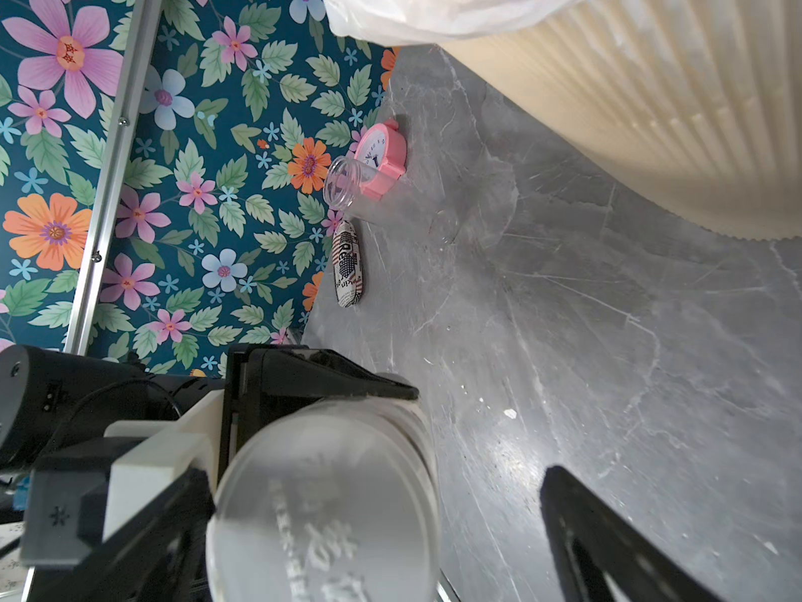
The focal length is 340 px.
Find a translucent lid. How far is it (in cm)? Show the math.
Pixel: (325, 525)
Edges: (216, 506), (436, 506)
Span in the image = 436 - 216 = 220 px
True span ≈ 5.8 cm
Distance from the camera = focal length × true span / span in the image = 340 × 5.8 / 220 = 9.0 cm
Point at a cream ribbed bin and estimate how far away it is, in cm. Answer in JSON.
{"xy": [685, 91], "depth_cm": 9.9}
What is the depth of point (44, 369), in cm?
18.0
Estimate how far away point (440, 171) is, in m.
0.497
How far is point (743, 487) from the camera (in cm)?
22.0
